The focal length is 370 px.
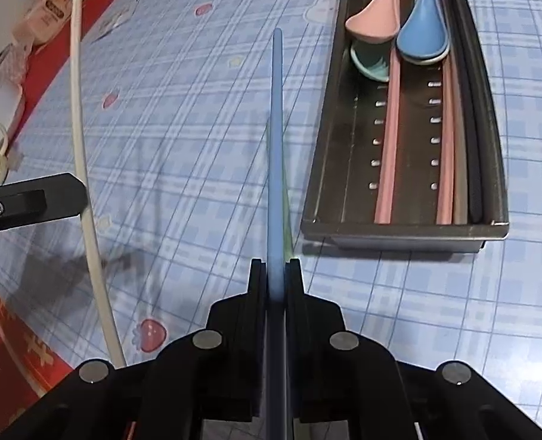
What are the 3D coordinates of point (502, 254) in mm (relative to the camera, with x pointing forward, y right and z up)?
(163, 120, -21)

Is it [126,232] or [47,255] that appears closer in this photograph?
[126,232]

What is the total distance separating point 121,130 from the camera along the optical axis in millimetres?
346

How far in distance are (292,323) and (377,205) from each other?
0.117 meters

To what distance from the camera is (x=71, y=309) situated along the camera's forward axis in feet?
0.894

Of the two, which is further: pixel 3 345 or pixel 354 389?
pixel 3 345

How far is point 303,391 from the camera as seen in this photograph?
0.074m

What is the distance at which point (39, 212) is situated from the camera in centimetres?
13.3

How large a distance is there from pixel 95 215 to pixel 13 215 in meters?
0.190

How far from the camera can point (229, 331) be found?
0.088m

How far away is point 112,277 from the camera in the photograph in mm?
267

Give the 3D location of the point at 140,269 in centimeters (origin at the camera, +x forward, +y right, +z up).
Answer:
(25.9, -9.6, -3.8)

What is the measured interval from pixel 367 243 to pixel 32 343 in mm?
307

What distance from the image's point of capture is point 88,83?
0.441 m

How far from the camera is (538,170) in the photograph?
0.554 feet

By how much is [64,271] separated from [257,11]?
32.6 cm

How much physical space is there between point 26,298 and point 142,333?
0.569 ft

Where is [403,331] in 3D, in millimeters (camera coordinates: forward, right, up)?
(171, 66, -58)

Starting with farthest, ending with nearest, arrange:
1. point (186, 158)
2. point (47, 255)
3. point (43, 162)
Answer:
point (43, 162), point (47, 255), point (186, 158)

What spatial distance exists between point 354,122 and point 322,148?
6.1 centimetres

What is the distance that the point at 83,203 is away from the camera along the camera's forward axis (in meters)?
0.146

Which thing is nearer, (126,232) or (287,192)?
(287,192)

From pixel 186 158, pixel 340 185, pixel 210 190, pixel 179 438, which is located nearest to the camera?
pixel 179 438
